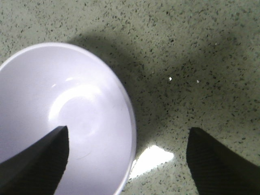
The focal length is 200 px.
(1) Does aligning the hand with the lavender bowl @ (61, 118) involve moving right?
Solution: No
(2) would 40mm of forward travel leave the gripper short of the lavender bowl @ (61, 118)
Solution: Yes
